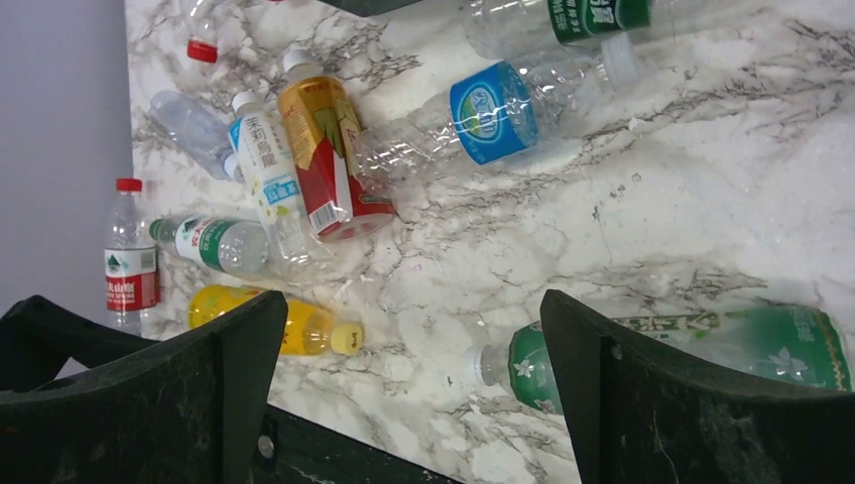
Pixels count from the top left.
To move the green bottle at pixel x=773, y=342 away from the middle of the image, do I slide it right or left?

right

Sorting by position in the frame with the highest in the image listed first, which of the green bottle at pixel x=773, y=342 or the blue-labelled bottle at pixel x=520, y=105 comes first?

the blue-labelled bottle

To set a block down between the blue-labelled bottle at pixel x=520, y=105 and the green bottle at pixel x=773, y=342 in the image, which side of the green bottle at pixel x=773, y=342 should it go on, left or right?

left

